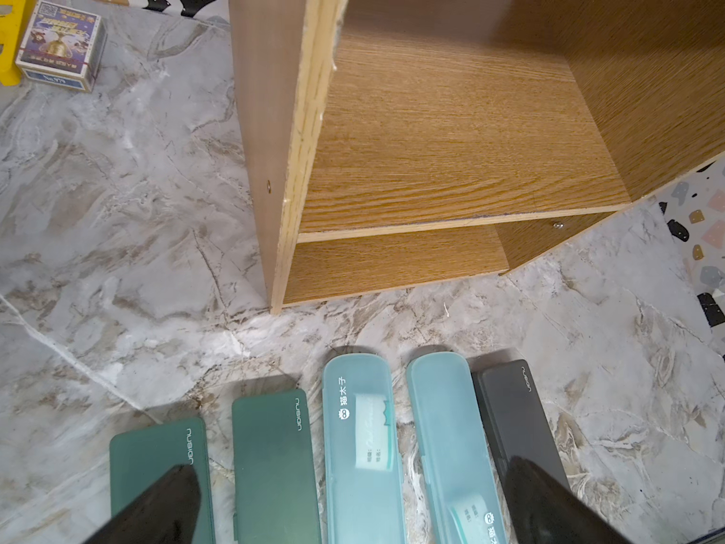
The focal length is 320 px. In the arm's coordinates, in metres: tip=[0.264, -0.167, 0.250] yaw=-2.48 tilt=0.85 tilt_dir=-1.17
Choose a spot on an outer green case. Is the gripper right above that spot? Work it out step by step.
Outer green case: pixel (277, 518)
Spot straight below the gripper: (285, 438)
Gap right in the image ≈ -0.003 m
Gap up in the image ≈ -0.059 m
Image right, in the arm's axes = (cos(yaw), sin(yaw)) = (cos(-2.48), sin(-2.48)) = (-0.789, -0.614)
Image up, in the arm's axes = (-sin(yaw), cos(yaw)) = (0.614, -0.789)
Move = gap right × image right + gap up × image up = -0.003 × (-0.789, -0.614) + (-0.059) × (0.614, -0.789) = (-0.034, 0.048) m
Target = tip + move = (0.264, -0.167) + (-0.034, 0.048) = (0.230, -0.119) m
Length of the move = √((-0.034)² + 0.048²) = 0.059 m
Lined up (within 0.02 m)? 0.059 ≥ 0.02, so no
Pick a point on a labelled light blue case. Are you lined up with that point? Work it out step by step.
Labelled light blue case: pixel (366, 526)
Spot straight below the gripper: (285, 438)
Gap right in the image ≈ 0.079 m
Gap up in the image ≈ -0.071 m
Image right, in the arm's axes = (cos(yaw), sin(yaw)) = (cos(-2.48), sin(-2.48)) = (-0.789, -0.614)
Image up, in the arm's axes = (-sin(yaw), cos(yaw)) = (0.614, -0.789)
Move = gap right × image right + gap up × image up = 0.079 × (-0.789, -0.614) + (-0.071) × (0.614, -0.789) = (-0.106, 0.008) m
Target = tip + move = (0.264, -0.167) + (-0.106, 0.008) = (0.158, -0.159) m
Length of the move = √((-0.106)² + 0.008²) = 0.106 m
Lined up (within 0.02 m)? 0.106 ≥ 0.02, so no
